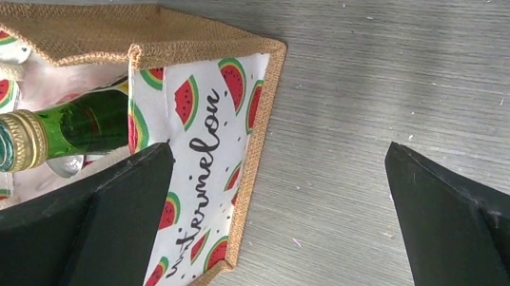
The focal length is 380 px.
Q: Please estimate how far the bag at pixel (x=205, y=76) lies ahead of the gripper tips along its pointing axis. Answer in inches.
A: 3
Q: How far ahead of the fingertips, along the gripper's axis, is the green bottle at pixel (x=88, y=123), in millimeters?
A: 42
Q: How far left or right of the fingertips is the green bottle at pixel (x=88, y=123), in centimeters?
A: left: 11
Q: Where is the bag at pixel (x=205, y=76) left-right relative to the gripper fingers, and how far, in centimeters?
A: left: 5
